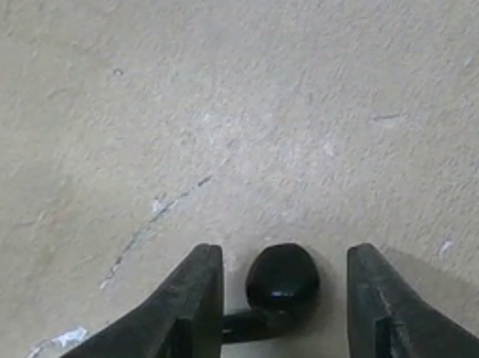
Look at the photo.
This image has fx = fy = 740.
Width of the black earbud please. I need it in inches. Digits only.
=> 0.6
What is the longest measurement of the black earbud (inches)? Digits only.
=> 0.9
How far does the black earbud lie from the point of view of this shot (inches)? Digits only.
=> 5.9
